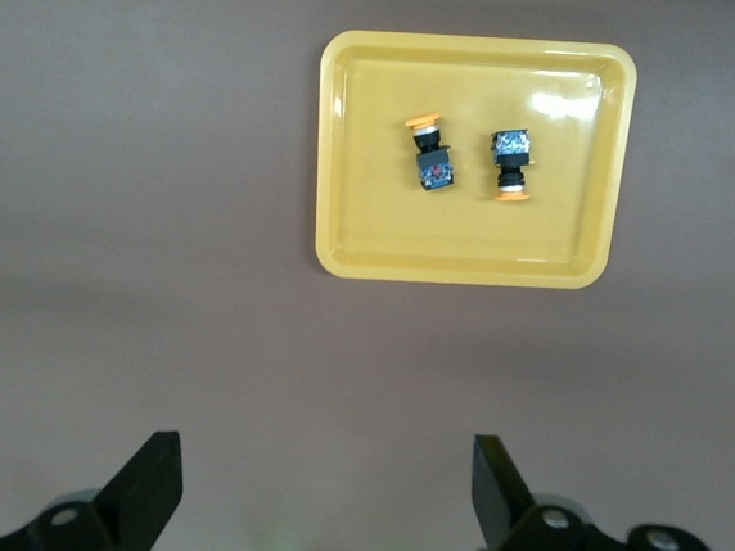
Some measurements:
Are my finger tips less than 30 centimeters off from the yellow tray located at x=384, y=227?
No
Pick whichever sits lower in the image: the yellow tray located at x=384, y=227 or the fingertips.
The fingertips
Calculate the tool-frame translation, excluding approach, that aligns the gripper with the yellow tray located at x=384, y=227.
Right: 3.9 centimeters, then up: 5.4 centimeters
